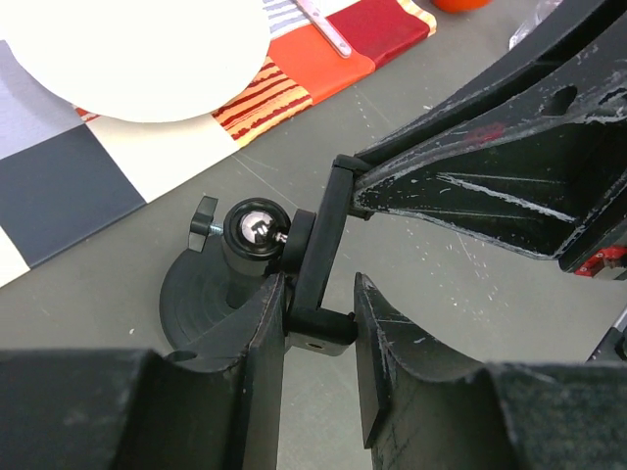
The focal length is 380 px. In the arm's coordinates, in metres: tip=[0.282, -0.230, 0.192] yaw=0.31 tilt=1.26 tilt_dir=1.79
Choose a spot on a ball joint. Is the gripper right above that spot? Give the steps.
Ball joint: at (253, 228)
Going straight down, the gripper lands at: (320, 284)
Error right in the image ≈ -0.028 m
Error up in the image ≈ 0.021 m
Image right, in the arm's axes = (cos(yaw), sin(yaw)) = (cos(0.31), sin(0.31)) = (0.952, 0.305)
Image up, in the arm's axes = (-sin(yaw), cos(yaw)) = (-0.305, 0.952)
Move = error right * image right + error up * image up = -0.028 * (0.952, 0.305) + 0.021 * (-0.305, 0.952) = (-0.033, 0.011) m
Target = tip + move = (0.282, -0.230) + (-0.033, 0.011) = (0.249, -0.219) m
Distance to move = sqrt((-0.033)^2 + 0.011^2) = 0.035 m
Lined up (within 0.02 m)? 0.035 >= 0.02, so no
